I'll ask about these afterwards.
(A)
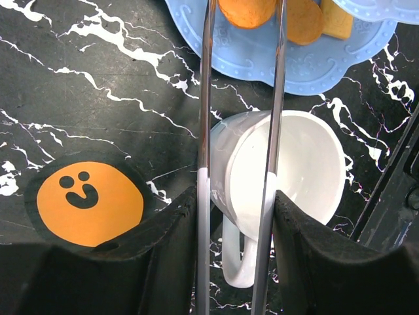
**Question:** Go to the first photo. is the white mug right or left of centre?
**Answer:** right

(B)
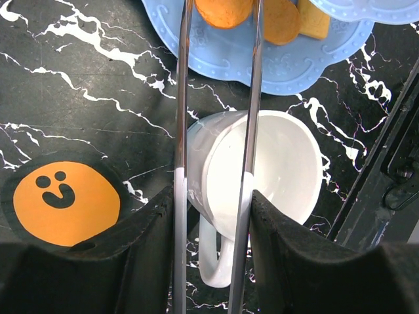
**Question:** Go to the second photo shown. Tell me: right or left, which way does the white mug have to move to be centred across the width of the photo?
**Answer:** left

